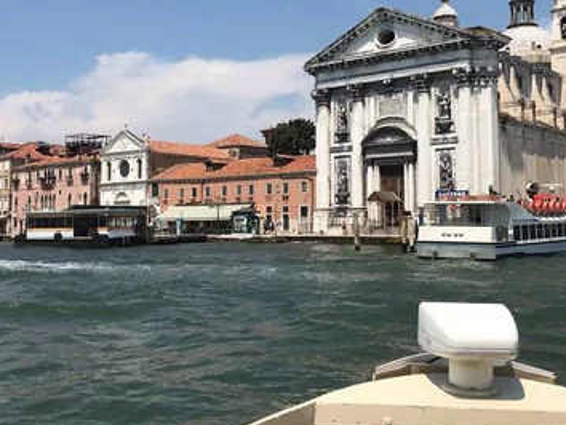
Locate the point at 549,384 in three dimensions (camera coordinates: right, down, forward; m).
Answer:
(1.58, 1.02, 4.36)

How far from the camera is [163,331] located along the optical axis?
44.0ft

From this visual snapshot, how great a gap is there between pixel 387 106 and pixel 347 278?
2587 cm

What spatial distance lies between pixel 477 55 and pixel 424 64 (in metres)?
3.38

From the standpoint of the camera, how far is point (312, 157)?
54999mm

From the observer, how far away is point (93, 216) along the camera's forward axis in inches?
1987

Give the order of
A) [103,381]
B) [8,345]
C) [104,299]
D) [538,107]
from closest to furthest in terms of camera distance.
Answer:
[103,381], [8,345], [104,299], [538,107]

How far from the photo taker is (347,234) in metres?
47.4

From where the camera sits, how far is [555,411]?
12.3 ft

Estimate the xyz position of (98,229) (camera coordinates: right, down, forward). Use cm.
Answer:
(-1261, 112, 5014)

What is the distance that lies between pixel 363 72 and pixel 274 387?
40821 mm

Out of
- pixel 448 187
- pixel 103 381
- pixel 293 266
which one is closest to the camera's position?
pixel 103 381

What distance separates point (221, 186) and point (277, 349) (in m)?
46.9

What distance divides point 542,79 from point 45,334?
160 feet

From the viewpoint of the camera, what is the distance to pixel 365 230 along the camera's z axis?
46.6m

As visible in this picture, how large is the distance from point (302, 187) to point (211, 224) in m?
8.46

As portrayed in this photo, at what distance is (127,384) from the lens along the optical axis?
928cm

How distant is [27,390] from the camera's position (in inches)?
358

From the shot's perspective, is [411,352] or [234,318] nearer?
[411,352]

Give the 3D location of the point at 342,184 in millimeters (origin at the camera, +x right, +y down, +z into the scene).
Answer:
(4050, -1899, 48968)

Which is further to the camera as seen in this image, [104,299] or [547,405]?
[104,299]

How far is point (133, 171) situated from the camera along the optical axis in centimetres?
6358

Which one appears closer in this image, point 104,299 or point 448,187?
point 104,299
